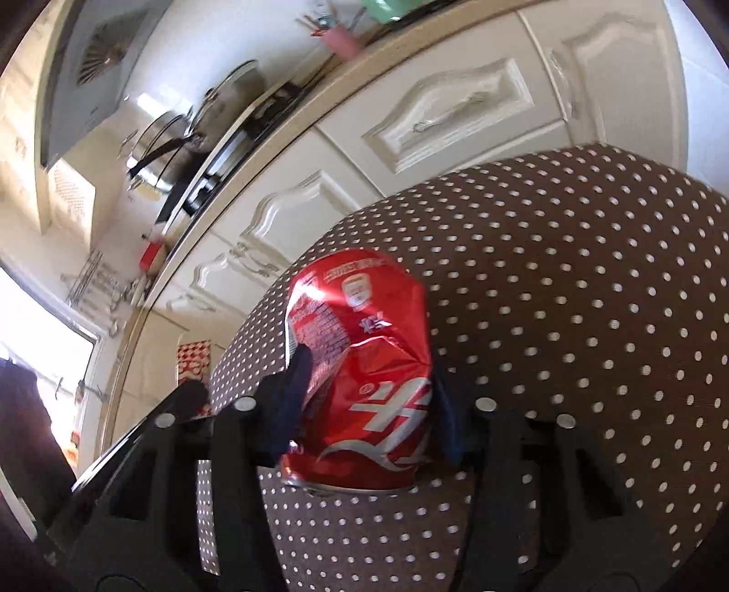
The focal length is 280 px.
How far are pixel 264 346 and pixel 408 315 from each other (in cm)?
18.3

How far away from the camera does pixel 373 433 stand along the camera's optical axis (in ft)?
0.270

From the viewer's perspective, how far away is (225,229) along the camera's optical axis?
64.8 cm

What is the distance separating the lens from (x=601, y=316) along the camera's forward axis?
8.5cm

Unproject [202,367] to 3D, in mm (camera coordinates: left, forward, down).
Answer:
(108, 156, 58)

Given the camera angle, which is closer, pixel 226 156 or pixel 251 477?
pixel 251 477

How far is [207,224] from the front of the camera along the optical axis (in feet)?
2.049

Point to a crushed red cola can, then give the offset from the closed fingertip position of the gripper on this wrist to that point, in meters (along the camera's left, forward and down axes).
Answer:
(360,359), offset (0.004, -0.027, -0.007)

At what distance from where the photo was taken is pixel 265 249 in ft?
2.334

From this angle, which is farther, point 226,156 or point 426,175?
point 226,156

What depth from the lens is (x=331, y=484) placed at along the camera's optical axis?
3.07 inches

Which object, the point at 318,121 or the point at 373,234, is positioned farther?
the point at 318,121

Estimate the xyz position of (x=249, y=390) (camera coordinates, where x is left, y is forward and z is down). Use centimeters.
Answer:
(10.6, 22.4, 9.9)

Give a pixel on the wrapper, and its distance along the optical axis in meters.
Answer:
[194,359], 0.157 meters

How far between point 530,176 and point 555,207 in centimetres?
3.5

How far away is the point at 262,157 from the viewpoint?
0.479m

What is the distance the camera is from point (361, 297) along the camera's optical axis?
11.3 cm

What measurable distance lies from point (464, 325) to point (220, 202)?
0.620m

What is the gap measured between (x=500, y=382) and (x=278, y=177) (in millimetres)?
548
